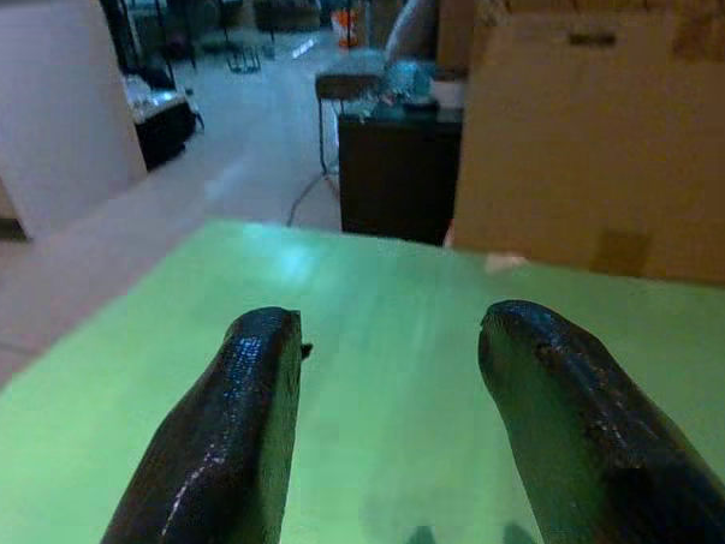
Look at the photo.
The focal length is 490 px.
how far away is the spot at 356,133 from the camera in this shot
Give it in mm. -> ~868 millimeters
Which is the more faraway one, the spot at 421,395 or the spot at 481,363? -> the spot at 421,395
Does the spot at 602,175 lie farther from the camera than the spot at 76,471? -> yes
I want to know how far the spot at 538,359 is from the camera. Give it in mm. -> ~77 millimeters
